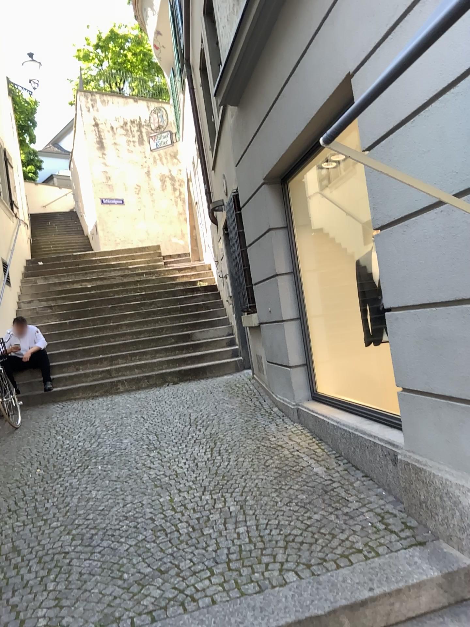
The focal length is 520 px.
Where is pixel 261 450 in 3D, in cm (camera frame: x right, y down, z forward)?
(19, 103, 390)

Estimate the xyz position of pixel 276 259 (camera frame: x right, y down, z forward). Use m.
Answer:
(0.35, -0.45, 4.53)

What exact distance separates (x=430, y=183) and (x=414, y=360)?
32.2 inches

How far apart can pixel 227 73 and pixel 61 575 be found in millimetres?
3902

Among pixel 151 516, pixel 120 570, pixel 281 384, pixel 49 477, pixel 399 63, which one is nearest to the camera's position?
pixel 399 63

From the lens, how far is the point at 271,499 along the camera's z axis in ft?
9.92

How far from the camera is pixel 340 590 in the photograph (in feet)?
6.84

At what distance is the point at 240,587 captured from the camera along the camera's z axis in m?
2.20

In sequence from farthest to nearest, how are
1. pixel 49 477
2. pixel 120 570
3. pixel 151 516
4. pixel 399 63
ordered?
pixel 49 477, pixel 151 516, pixel 120 570, pixel 399 63

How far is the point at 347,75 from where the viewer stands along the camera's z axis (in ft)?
8.94

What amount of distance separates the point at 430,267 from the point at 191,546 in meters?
1.77

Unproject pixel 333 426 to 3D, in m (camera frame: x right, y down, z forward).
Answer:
(0.67, 0.79, 3.61)

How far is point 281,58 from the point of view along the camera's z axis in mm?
3637

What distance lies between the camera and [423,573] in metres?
2.14

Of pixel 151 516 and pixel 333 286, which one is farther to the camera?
pixel 333 286

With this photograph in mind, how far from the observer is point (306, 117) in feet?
10.9

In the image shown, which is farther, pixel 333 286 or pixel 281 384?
pixel 281 384

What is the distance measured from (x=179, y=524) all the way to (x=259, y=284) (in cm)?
241

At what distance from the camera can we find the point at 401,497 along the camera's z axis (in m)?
2.74

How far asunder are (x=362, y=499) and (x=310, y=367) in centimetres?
172

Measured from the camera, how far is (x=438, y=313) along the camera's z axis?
2.21 metres

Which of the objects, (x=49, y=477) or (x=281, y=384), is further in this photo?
(x=281, y=384)

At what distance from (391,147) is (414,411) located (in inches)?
48.8
